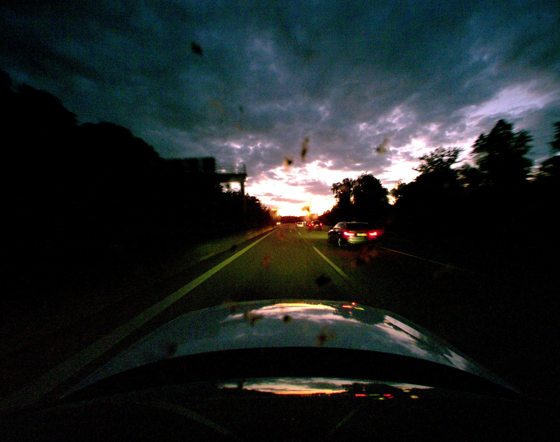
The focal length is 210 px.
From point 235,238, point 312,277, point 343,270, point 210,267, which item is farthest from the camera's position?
point 235,238

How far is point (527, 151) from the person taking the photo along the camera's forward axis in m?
64.6

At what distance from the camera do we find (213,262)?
7455 mm

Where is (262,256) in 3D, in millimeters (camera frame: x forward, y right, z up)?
(8649, -889, -1512)

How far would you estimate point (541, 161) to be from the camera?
5499 cm

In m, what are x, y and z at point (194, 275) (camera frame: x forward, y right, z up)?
(5.66, -2.40, -1.50)

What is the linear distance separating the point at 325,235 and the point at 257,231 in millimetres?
8118

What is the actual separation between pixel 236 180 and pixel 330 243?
14.1 metres

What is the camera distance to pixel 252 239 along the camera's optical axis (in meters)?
17.4

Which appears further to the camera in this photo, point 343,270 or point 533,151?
point 533,151

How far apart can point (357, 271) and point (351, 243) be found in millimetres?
3928

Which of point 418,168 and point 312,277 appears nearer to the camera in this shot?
point 312,277

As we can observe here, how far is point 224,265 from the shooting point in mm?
6938

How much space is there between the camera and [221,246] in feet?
35.3

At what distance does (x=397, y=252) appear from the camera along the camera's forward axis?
948 centimetres

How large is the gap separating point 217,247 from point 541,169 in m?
84.0

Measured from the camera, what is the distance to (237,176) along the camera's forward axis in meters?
23.3

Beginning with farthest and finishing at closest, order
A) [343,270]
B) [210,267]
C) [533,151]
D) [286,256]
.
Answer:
[533,151] > [286,256] > [210,267] > [343,270]

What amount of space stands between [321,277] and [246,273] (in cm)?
205

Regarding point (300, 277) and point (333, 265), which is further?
point (333, 265)

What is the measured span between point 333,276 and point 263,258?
132 inches

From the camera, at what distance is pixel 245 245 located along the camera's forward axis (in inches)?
509

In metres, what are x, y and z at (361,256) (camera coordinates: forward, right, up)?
(8.46, 3.13, -1.48)
